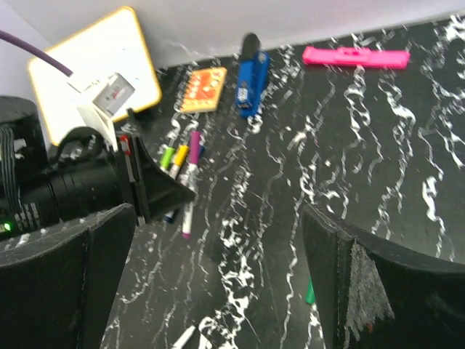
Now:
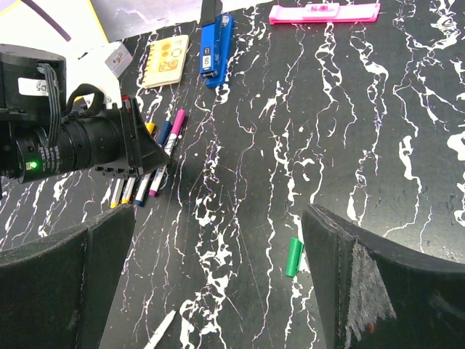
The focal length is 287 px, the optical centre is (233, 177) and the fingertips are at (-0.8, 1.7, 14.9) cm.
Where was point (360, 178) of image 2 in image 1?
[383, 215]
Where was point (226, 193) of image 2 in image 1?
[252, 217]
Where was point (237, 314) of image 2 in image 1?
[255, 336]
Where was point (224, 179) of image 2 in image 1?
[252, 204]
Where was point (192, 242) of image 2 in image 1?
[216, 261]
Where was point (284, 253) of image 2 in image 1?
[304, 280]
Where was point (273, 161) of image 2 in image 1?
[299, 191]
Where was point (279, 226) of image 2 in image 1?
[302, 254]
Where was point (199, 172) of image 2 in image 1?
[227, 195]
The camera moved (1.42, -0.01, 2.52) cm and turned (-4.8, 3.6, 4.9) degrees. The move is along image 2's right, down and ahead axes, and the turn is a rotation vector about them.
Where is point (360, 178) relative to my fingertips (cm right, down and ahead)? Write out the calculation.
In image 1: (383, 215)
Lens distortion: small
With the camera's turn undone = (383, 215) rotated by (4.8, -3.6, -4.9) degrees = (362, 178)
Parallax in x = 362 - 360 = 2 px, too small to triangulate
Estimated depth: about 32.2 cm
Right of the camera: about 14.4 cm
Down from the camera: about 0.1 cm
From the fingertips = (right, down, depth) - fingertips = (14.4, 0.1, 32.2) - (-0.8, 1.7, 14.9) = (15.2, -1.6, 17.3) cm
Would the fingertips close on that exact spot? no
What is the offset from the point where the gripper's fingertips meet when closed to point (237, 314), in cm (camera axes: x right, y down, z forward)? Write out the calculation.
In image 1: (255, 336)
Lens distortion: small, but the shift is too small to rely on once the turn is undone
Estimated depth: about 32.0 cm
Right of the camera = (x - centre x) * depth / focal length = (237 - 233) * 32.0 / 287 = 0.4 cm
Down from the camera = (y - centre y) * depth / focal length = (314 - 177) * 32.0 / 287 = 15.3 cm
From the fingertips = (right, down, depth) - fingertips = (0.4, 15.3, 32.0) - (-0.8, 1.7, 14.9) = (1.2, 13.6, 17.1) cm
Would the fingertips close on that exact spot? no
